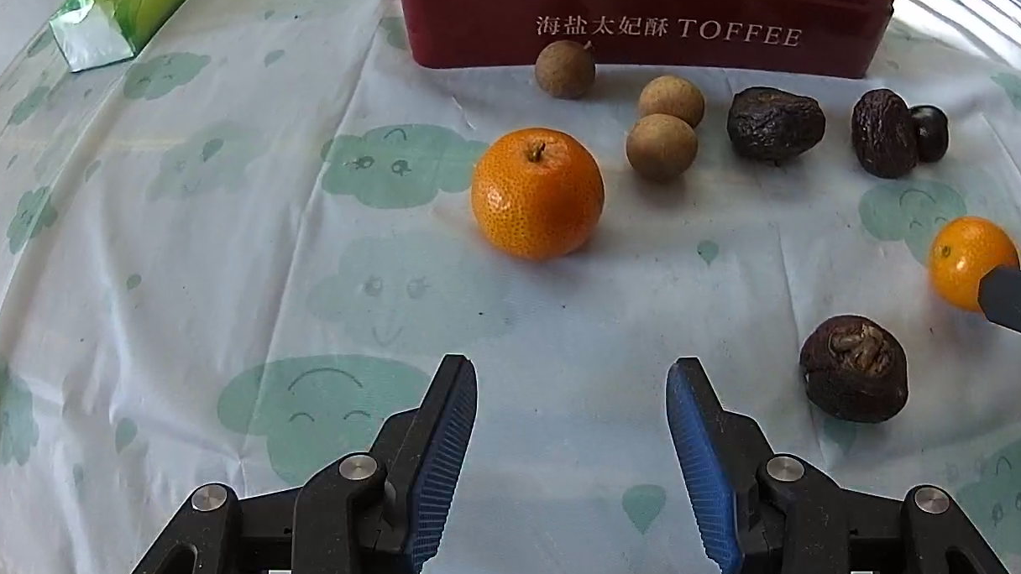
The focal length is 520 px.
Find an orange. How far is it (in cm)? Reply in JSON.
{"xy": [535, 183], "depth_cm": 14.5}
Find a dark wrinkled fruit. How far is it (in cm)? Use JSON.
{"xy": [852, 364], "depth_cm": 12.7}
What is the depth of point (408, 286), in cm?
15.9
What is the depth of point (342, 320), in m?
0.151
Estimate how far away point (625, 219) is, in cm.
17.6
